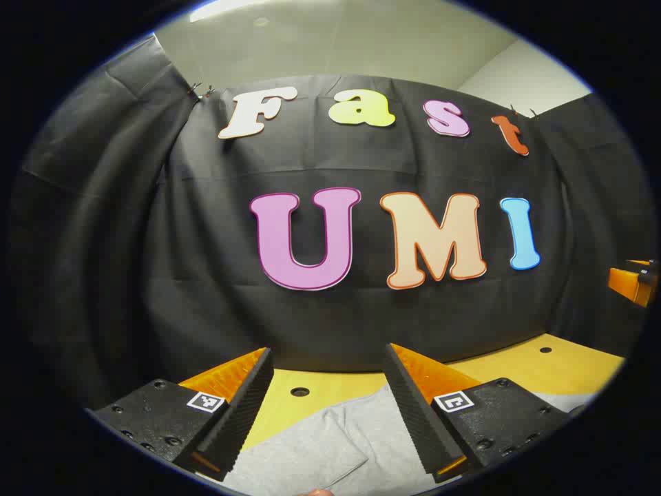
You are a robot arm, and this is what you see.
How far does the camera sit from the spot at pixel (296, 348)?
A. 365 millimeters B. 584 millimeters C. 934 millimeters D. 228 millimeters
B. 584 millimeters
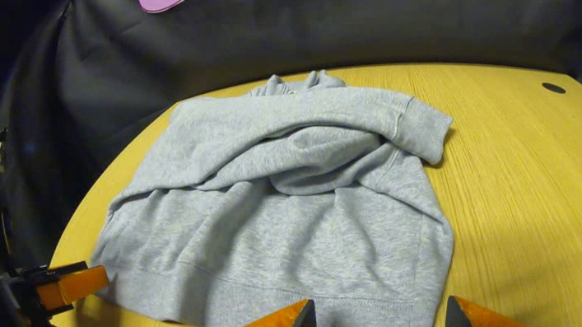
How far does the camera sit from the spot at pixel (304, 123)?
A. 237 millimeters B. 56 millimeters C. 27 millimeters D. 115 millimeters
A. 237 millimeters
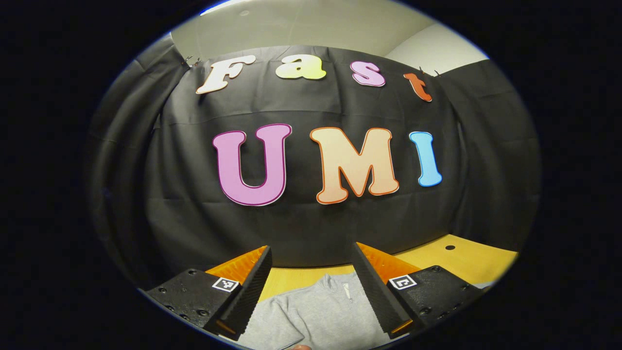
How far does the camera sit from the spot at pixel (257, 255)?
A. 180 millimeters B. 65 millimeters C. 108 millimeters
C. 108 millimeters
